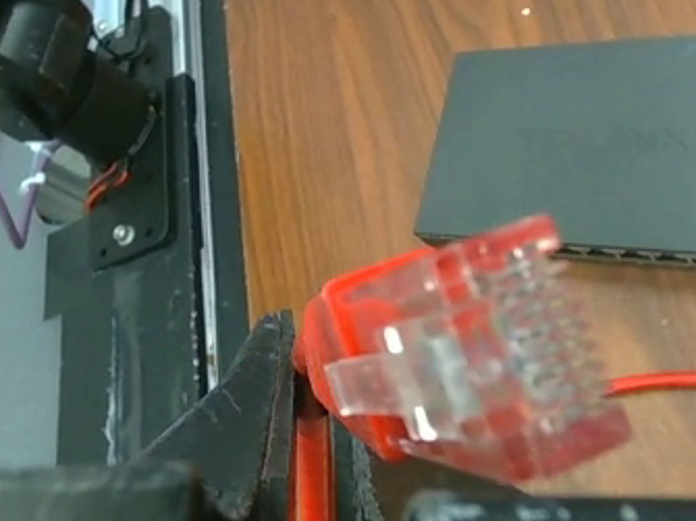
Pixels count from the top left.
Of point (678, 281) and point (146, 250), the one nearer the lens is point (678, 281).
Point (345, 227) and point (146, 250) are 0.141 m apart.
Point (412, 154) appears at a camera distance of 0.441 m.
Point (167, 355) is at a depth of 0.478 m.
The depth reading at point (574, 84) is 0.375 m.
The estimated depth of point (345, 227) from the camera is 0.449 m.
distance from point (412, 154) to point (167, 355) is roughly 0.184 m
